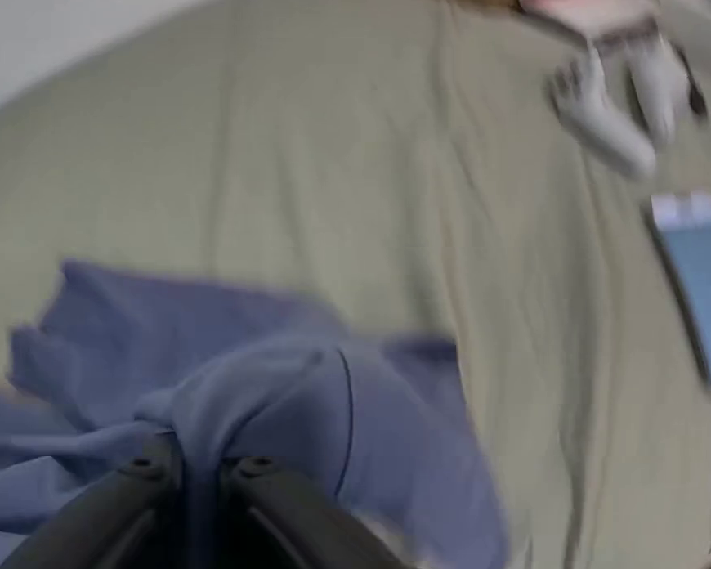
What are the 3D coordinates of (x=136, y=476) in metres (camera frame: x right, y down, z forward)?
(-0.041, 0.040, 0.081)

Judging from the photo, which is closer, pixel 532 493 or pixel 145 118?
pixel 532 493

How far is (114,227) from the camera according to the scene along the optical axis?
16.21 inches

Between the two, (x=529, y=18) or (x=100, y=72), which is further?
(x=100, y=72)

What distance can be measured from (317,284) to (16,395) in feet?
0.855

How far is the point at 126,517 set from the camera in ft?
0.226

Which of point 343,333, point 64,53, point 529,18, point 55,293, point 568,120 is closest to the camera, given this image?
point 343,333

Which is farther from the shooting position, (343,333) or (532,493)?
(343,333)

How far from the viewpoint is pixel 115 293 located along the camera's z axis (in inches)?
13.42

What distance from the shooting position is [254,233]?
1.228ft

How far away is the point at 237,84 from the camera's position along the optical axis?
0.555 metres

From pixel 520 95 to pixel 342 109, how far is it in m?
0.186

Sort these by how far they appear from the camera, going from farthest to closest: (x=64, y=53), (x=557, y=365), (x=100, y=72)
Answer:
(x=64, y=53) > (x=100, y=72) > (x=557, y=365)

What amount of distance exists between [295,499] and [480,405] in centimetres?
20.2

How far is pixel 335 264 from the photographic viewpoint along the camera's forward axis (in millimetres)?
342

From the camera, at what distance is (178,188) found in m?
0.433

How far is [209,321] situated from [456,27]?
0.490 meters

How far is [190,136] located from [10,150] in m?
0.422

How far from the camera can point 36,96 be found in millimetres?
780

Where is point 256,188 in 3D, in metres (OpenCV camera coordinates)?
(-0.089, -0.088, 0.410)

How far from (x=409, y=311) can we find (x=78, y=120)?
625 mm

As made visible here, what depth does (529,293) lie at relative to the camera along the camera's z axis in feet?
0.994

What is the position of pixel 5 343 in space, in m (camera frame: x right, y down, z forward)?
(-0.312, 0.062, 0.334)
